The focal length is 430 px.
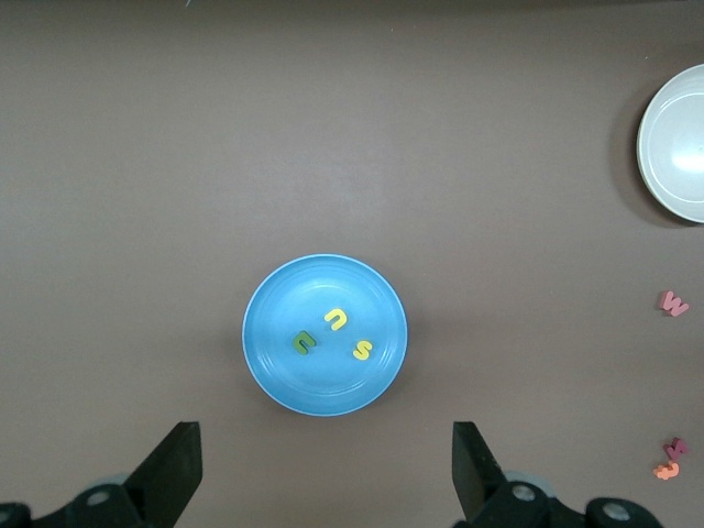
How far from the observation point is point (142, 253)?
51.6cm

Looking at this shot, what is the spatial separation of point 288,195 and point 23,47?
0.35 meters

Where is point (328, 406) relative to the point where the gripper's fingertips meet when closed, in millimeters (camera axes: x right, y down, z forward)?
(-23, 107, 359)

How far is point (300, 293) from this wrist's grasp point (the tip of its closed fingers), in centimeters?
36.7

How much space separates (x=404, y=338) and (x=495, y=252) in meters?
0.16

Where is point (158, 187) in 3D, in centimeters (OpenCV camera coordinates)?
(-23.7, -9.8, 51.2)

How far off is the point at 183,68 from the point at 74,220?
225 mm

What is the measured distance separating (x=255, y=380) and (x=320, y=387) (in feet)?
0.27

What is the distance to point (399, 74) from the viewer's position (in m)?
0.52

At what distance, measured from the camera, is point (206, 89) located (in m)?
0.51

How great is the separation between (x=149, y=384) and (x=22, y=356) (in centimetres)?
15.5

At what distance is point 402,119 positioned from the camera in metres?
0.52

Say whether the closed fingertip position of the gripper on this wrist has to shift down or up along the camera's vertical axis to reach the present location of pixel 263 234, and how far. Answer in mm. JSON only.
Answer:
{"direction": "up", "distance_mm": 104}

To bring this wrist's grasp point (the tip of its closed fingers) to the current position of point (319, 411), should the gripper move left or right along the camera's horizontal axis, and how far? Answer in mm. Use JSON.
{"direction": "left", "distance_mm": 33}

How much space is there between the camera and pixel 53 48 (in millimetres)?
497

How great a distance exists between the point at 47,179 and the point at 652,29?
768mm

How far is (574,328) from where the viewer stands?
552 mm

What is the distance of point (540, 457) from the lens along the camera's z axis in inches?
22.01

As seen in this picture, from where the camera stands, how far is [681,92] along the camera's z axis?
0.53m

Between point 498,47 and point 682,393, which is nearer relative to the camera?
point 498,47

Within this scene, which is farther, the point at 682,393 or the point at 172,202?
the point at 682,393

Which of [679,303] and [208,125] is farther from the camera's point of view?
[679,303]

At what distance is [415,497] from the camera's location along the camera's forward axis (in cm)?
55.3

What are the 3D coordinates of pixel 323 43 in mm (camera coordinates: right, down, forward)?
(-38, -273, 514)

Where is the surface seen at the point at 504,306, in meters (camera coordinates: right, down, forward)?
(0.191, 0.048, 0.545)
